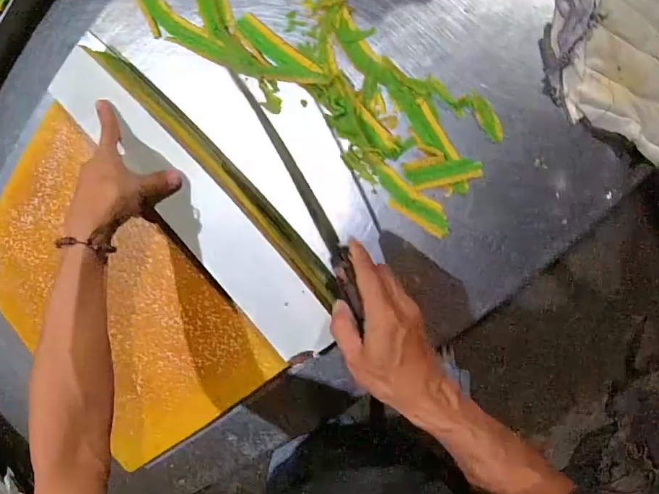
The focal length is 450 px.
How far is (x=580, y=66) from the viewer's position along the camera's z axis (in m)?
0.358

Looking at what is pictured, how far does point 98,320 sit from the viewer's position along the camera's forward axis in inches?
13.17

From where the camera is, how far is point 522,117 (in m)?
0.408

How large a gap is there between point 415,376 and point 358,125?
24.1cm

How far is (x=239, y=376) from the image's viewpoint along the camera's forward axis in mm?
488

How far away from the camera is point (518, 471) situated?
32.3 centimetres

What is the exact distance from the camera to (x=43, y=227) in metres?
0.496

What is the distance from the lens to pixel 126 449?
54.0 centimetres

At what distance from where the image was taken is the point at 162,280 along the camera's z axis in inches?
18.97

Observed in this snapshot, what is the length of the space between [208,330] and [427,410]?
262 millimetres

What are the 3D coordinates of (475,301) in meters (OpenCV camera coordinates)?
(0.161, 0.054, 0.463)

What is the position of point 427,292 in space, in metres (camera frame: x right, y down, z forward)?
(0.106, 0.046, 0.466)

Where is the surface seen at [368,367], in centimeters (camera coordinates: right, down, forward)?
(3.3, 9.5, 34.9)

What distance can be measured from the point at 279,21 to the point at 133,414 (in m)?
0.525

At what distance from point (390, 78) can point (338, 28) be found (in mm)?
73

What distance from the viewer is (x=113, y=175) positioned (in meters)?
0.362
